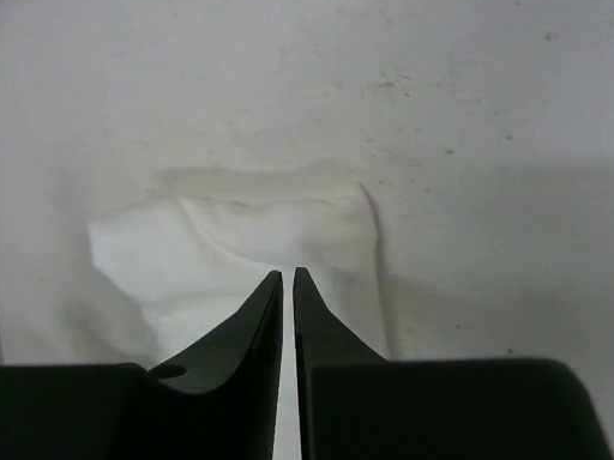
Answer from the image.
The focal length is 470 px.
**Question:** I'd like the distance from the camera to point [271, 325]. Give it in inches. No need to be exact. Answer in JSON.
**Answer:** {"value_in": 4}

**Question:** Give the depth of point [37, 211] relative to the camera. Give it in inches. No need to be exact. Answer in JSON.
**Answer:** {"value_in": 17}

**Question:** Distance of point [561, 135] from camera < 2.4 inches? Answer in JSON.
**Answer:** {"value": false}

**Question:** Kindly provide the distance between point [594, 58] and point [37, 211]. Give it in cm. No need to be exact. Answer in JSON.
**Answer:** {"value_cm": 45}

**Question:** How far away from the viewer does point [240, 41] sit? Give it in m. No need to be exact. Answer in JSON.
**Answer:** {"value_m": 0.21}

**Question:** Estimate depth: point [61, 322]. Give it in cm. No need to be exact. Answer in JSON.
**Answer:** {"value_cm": 43}

